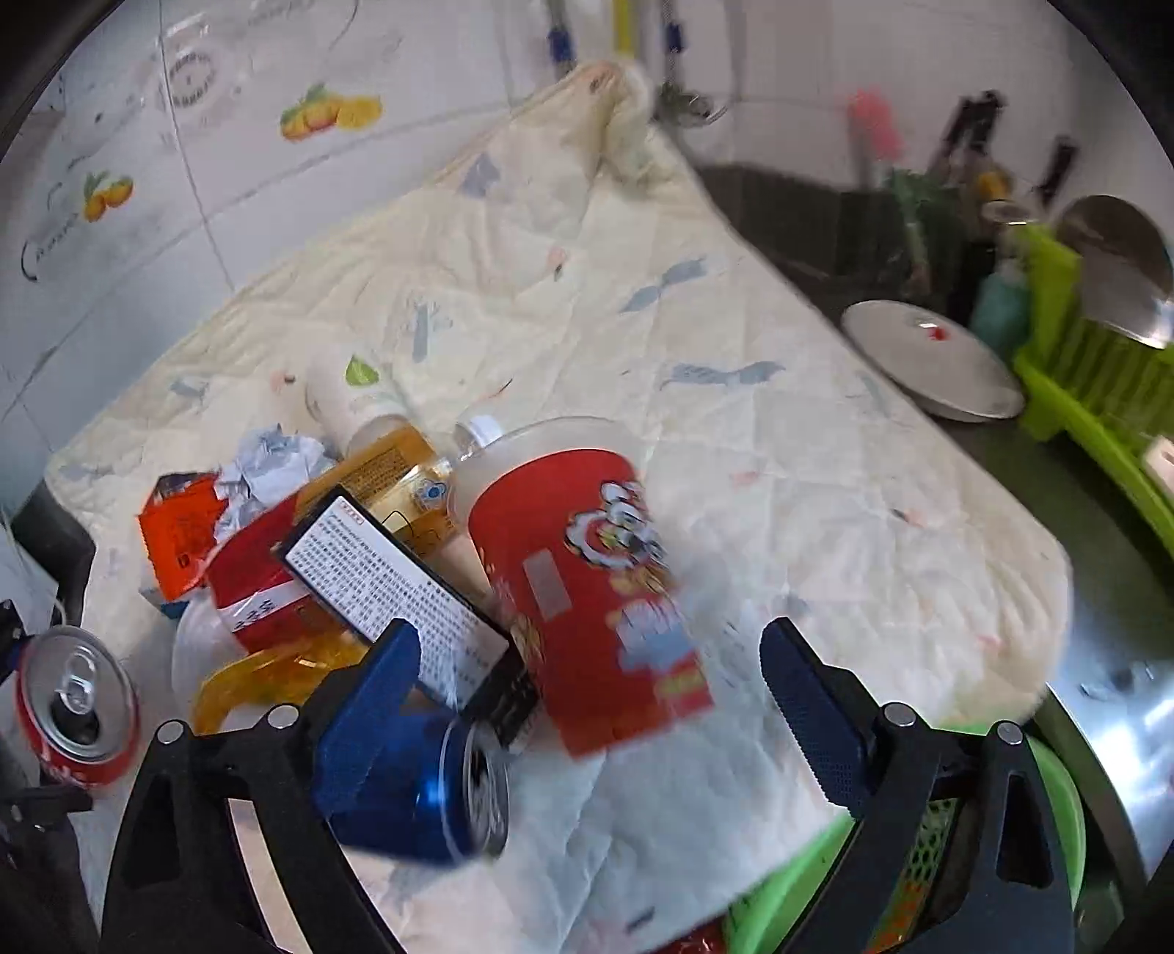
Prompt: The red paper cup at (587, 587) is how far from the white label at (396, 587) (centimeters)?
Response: roughly 8.1 cm

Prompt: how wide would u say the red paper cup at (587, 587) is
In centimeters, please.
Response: Probably around 6.2 cm.

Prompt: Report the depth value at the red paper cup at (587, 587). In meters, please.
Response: Roughly 0.144 m.

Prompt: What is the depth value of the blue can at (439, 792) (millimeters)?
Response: 109 mm, roughly.

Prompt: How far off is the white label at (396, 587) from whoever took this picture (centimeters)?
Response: 16.9 cm from the camera.

